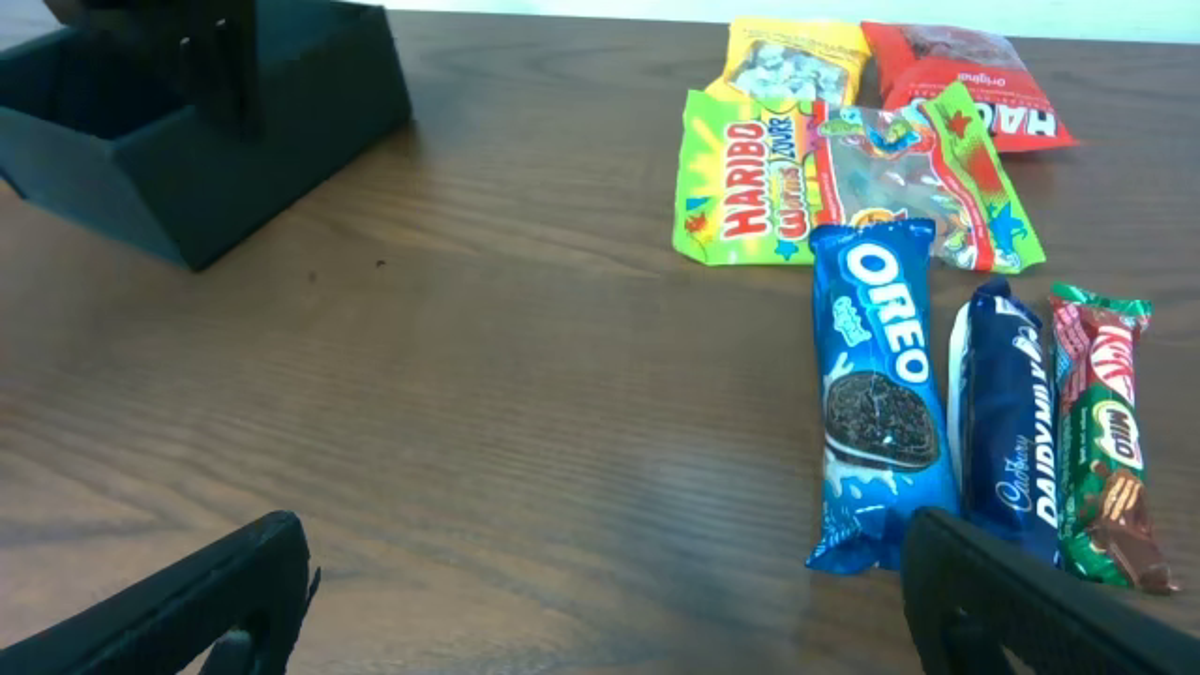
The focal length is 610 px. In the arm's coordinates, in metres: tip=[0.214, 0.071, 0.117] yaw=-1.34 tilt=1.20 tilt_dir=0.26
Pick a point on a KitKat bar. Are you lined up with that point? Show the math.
KitKat bar: pixel (1107, 527)
Where the gripper would land, going straight down: below the image
Gap right in the image ≈ 0.167 m
Gap up in the image ≈ 0.056 m
Image right, in the arm's axes = (cos(yaw), sin(yaw)) = (cos(-1.34), sin(-1.34)) = (0.229, -0.973)
Image up, in the arm's axes = (-sin(yaw), cos(yaw)) = (0.973, 0.229)
Move = gap right · image right + gap up · image up = 0.167 · (0.229, -0.973) + 0.056 · (0.973, 0.229) = (0.093, -0.150) m
Target = tip + move = (0.214, 0.071) + (0.093, -0.150) = (0.307, -0.079) m
Length of the move = √(0.093² + (-0.150)²) = 0.176 m
Lined up (within 0.02 m)? 0.176 ≥ 0.02, so no
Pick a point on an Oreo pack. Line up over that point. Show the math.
Oreo pack: pixel (889, 471)
Where the gripper would land, going straight down: below the image
Gap right in the image ≈ 0.090 m
Gap up in the image ≈ 0.064 m
Image right, in the arm's axes = (cos(yaw), sin(yaw)) = (cos(-1.34), sin(-1.34)) = (0.229, -0.973)
Image up, in the arm's axes = (-sin(yaw), cos(yaw)) = (0.973, 0.229)
Move = gap right · image right + gap up · image up = 0.090 · (0.229, -0.973) + 0.064 · (0.973, 0.229) = (0.083, -0.073) m
Target = tip + move = (0.214, 0.071) + (0.083, -0.073) = (0.297, -0.002) m
Length of the move = √(0.083² + (-0.073)²) = 0.111 m
Lined up to begin with (within 0.02 m)? 0.111 ≥ 0.02, so no
